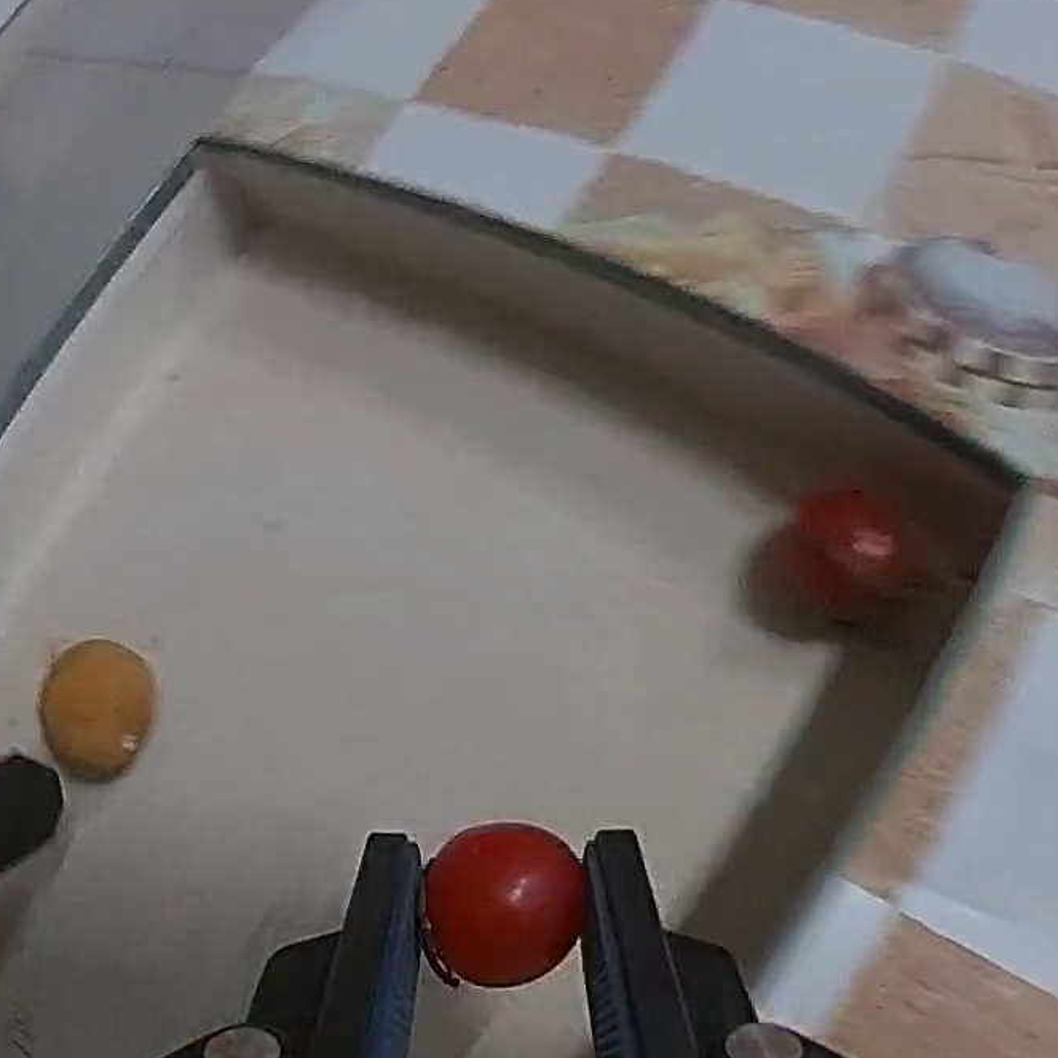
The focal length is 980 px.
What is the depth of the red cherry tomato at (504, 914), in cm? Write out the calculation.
True size ≈ 2.0 cm
Edges: (504, 822), (504, 986)
Size in pixels = 986 - 822 = 164 px
Depth = focal length × true size / size in pixels = 980 × 2.0 / 164 = 12.0 cm
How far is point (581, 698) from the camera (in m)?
0.187
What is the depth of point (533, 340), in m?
0.211
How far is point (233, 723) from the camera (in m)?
0.208
